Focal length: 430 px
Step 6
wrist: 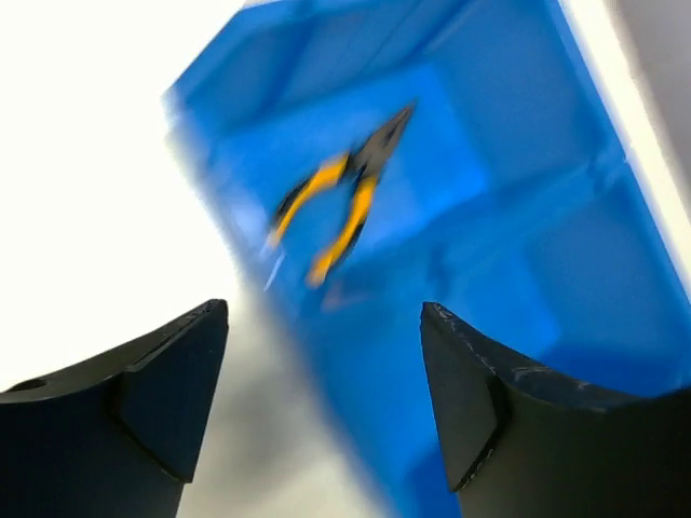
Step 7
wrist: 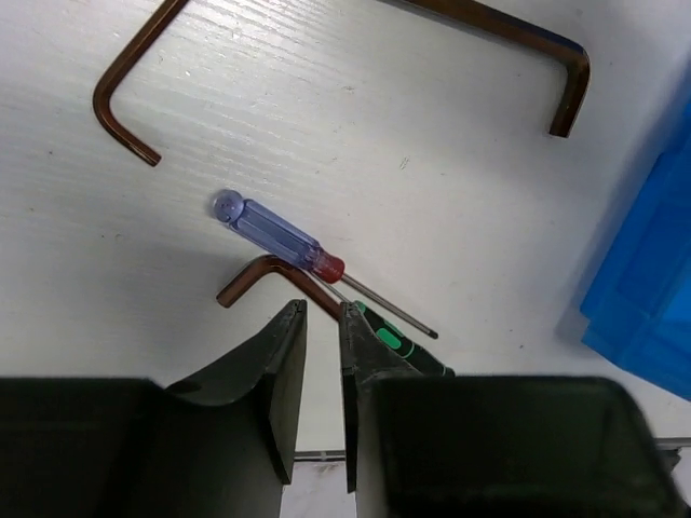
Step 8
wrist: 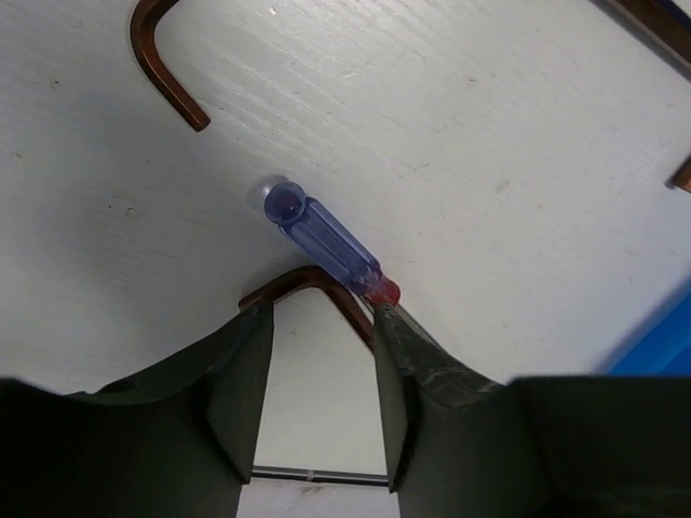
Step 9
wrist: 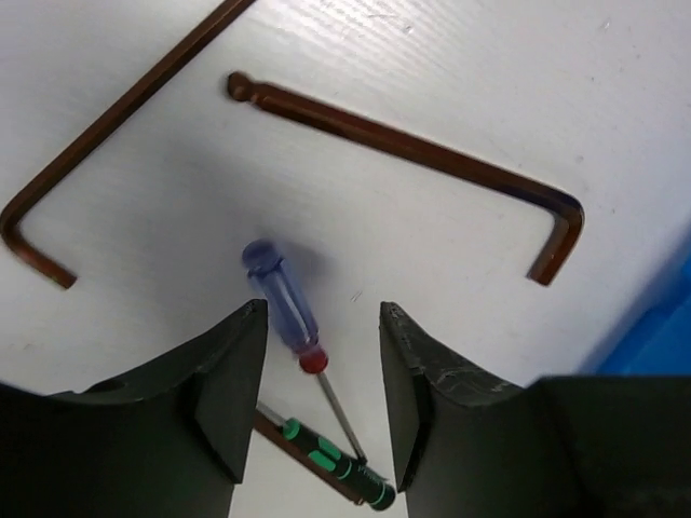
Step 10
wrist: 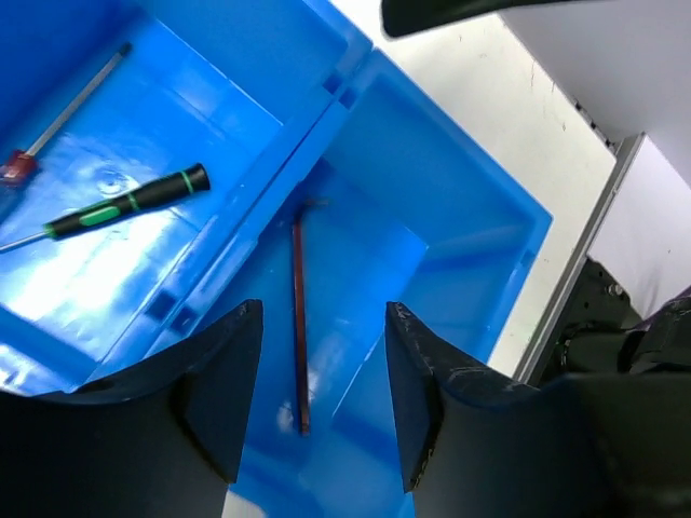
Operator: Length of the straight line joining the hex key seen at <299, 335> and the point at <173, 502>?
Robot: 227 mm.
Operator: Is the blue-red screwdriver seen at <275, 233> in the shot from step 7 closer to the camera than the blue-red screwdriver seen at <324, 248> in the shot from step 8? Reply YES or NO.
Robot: NO.
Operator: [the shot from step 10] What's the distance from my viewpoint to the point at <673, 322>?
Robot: 312 mm.
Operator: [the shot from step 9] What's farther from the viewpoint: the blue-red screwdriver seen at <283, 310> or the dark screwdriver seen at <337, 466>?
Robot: The dark screwdriver.
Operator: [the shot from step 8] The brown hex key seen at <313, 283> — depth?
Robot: 175 mm.
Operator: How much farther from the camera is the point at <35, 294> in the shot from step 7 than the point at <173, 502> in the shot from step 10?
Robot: 110 mm.
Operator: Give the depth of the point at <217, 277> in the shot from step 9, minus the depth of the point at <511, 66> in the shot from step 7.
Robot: -38 mm.
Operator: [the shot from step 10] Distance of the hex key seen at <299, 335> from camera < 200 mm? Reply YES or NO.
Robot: NO.
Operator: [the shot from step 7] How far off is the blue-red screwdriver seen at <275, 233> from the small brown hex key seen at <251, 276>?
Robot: 27 mm.
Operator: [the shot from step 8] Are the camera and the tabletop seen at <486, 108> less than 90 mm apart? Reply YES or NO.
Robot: NO.
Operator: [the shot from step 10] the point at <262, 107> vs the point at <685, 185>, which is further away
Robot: The point at <685, 185>.
